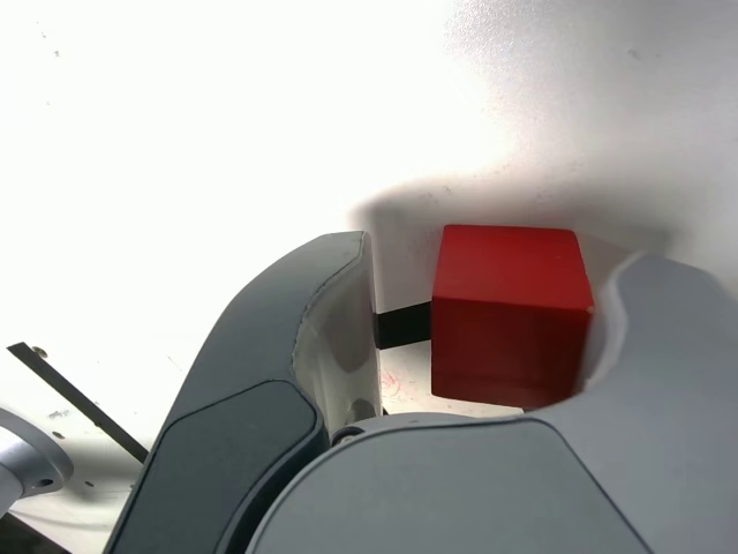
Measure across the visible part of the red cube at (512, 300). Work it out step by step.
Actual size ≈ 5.4 cm
Opposite edges: (507, 405), (516, 227)
Size in the image = sqrt((516 - 507)^2 + (405 - 227)^2) = 178 px
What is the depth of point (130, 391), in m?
0.262
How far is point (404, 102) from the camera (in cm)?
12.9
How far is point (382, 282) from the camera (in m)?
0.170
